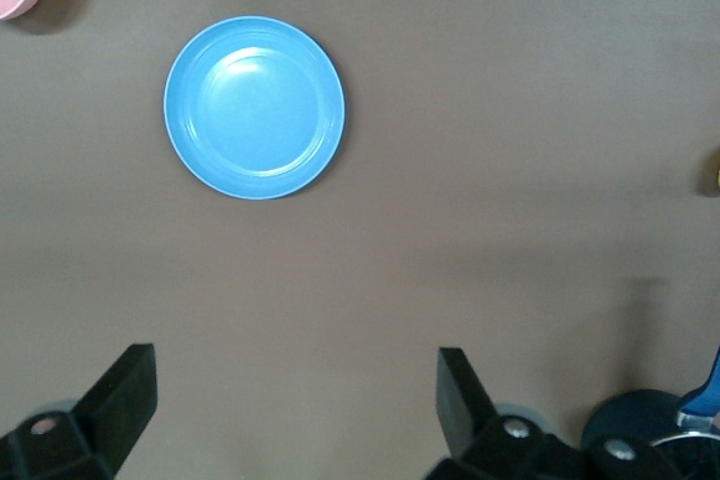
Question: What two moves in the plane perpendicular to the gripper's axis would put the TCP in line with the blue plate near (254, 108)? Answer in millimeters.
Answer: 73 mm left; 100 mm up

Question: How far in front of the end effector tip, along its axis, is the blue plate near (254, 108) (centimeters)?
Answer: 39.0 cm

